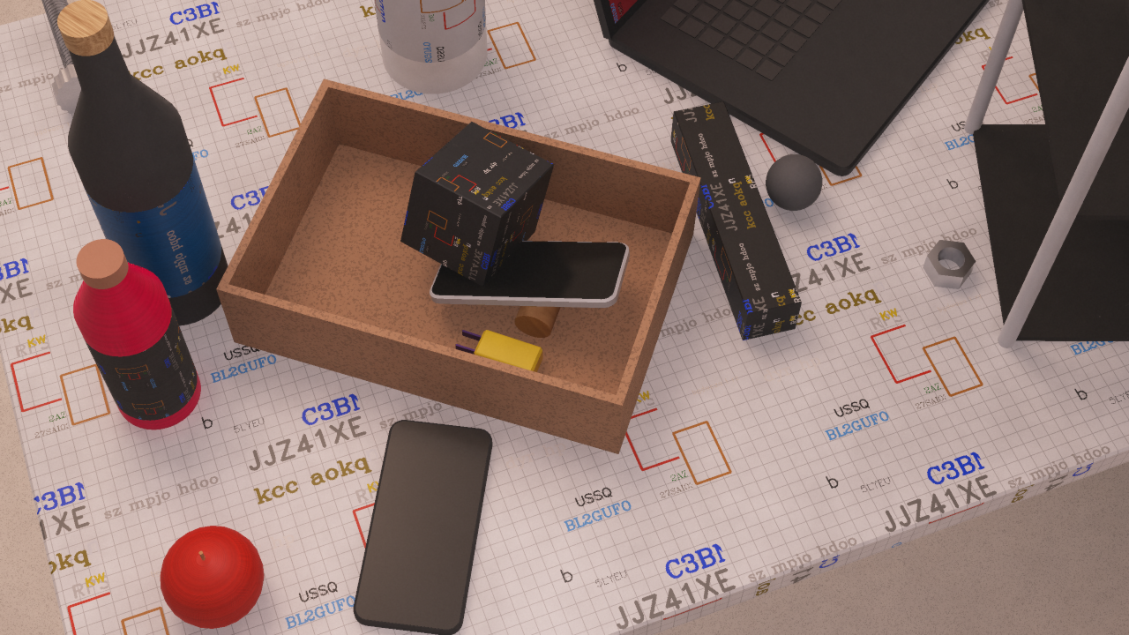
Estimate the distance between the camera and the nut. I need it in cm. Digits only.
Answer: 125.1
Is the width of the nut above 6 centimetres?
Answer: Nope
Could you tell me the width of the bottle at (134, 338)? I need it in cm. Digits only.
Answer: 6.0
How far off is the bottle at (134, 338) from whoever took this picture? I need it in cm. Digits only.
Answer: 107.3
